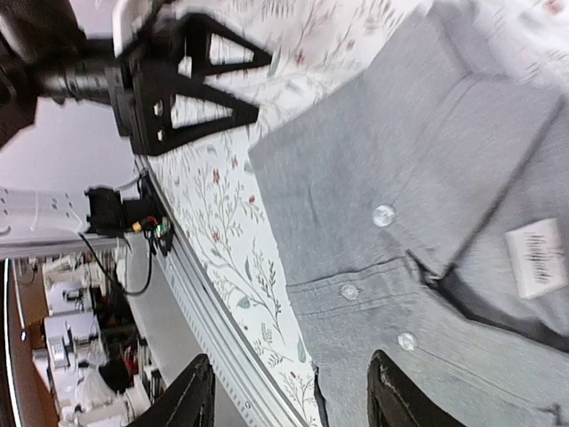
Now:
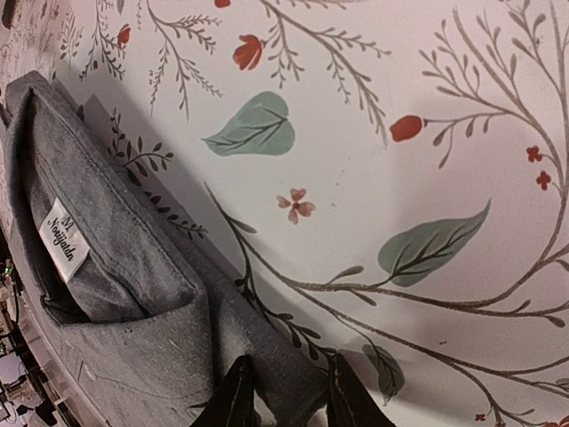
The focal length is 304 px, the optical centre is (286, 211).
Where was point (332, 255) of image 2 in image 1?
out of view
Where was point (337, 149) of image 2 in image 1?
out of view
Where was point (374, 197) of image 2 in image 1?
out of view
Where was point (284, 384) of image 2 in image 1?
out of view
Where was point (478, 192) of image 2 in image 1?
out of view
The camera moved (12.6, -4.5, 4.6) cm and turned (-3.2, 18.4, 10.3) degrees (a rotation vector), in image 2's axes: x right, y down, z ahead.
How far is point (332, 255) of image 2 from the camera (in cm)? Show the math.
In image 1: out of view, so can't triangulate
Depth by eye ≈ 8.6 cm
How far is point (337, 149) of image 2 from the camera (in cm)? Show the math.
In image 1: out of view, so can't triangulate
Depth by eye ≈ 7.8 cm
